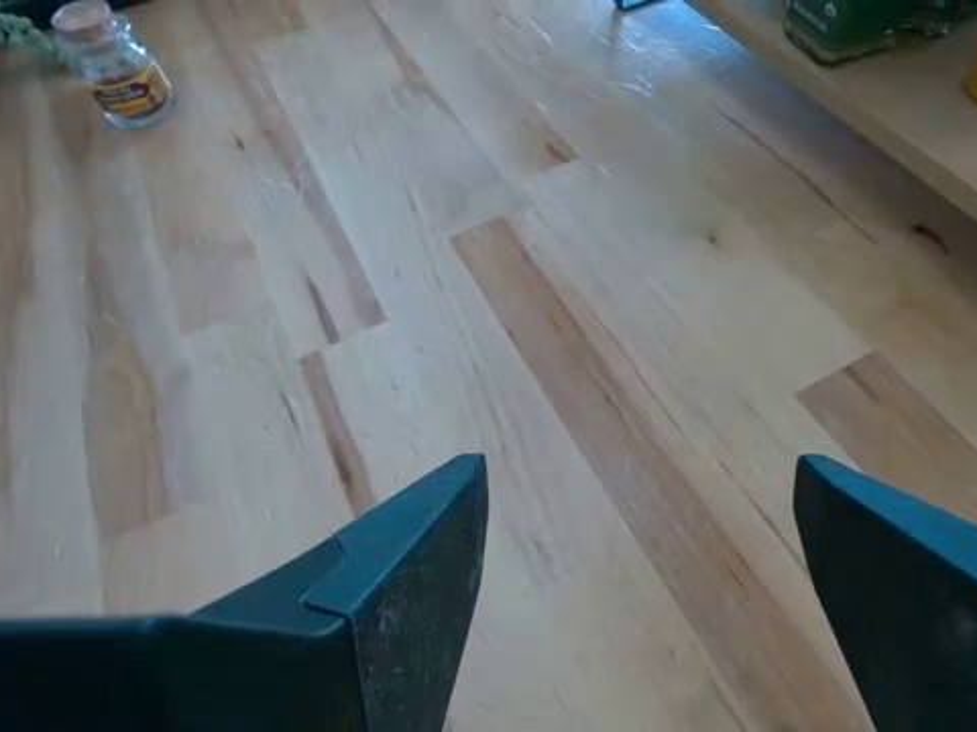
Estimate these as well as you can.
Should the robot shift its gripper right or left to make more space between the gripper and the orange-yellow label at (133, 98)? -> Right
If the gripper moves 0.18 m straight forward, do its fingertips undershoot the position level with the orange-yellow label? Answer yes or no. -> Yes
